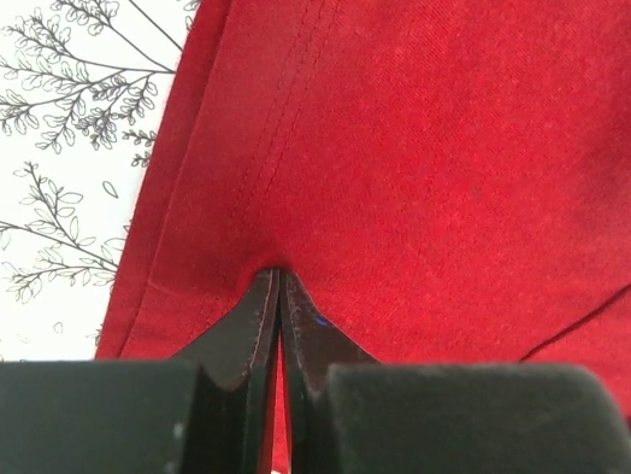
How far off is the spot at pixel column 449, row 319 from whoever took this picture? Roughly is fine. Approx. 17cm
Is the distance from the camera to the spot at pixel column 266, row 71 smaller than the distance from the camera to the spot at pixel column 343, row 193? Yes
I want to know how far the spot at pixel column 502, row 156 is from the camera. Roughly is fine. Approx. 14cm
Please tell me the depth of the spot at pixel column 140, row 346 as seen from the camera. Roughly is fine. Approx. 15cm
